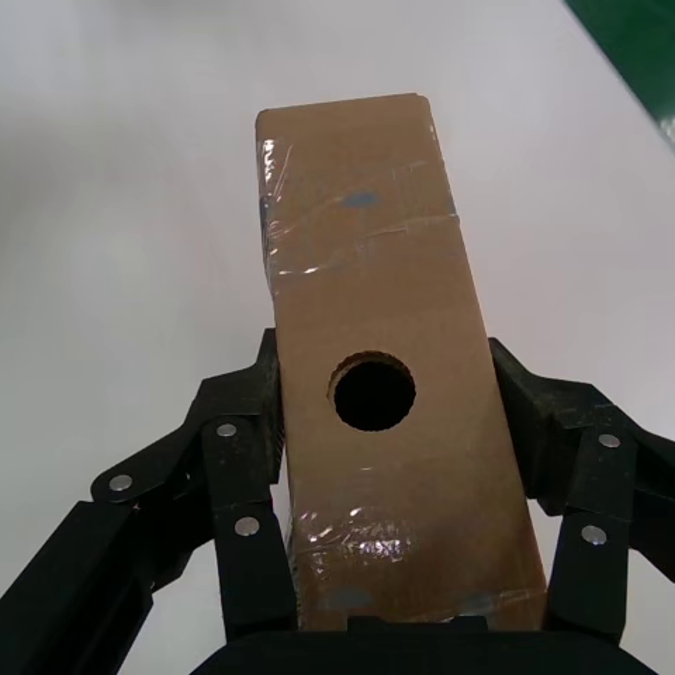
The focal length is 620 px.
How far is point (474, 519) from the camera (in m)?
0.129
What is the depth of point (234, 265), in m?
0.448
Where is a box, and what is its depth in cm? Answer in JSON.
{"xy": [414, 542], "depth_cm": 12.8}
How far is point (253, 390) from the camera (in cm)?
13.0
